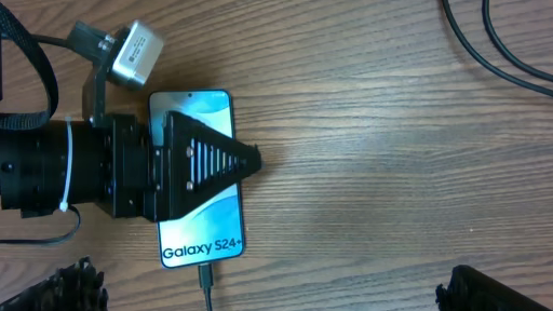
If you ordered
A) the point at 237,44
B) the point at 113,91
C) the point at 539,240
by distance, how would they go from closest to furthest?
the point at 539,240 → the point at 237,44 → the point at 113,91

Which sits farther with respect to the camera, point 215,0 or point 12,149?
point 215,0

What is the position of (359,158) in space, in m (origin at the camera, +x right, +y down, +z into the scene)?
(0.074, 0.002, 0.311)

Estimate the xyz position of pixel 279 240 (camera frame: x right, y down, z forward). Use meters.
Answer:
(0.003, 0.079, 0.326)

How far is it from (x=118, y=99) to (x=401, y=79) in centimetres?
28.2

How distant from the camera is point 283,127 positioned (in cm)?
32.7

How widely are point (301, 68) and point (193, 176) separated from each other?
15.6 cm

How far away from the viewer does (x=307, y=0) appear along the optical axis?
1.062 feet

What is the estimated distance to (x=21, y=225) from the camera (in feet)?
1.289

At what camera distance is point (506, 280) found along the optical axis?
28.3 centimetres

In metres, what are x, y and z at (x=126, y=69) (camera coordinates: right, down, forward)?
(-0.099, -0.057, 0.233)

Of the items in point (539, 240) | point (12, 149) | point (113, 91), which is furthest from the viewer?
point (113, 91)

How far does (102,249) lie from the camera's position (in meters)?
0.368

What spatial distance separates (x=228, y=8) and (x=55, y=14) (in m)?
0.204

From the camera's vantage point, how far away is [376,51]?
0.309 metres

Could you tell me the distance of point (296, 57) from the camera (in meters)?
0.325

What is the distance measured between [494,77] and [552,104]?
4.9 centimetres

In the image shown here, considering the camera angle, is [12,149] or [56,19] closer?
[12,149]

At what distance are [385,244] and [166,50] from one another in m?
0.281

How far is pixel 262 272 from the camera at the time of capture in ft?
1.079

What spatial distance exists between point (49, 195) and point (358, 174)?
23.1 centimetres

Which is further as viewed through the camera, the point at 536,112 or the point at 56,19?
the point at 56,19

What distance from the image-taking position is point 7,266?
0.396 metres
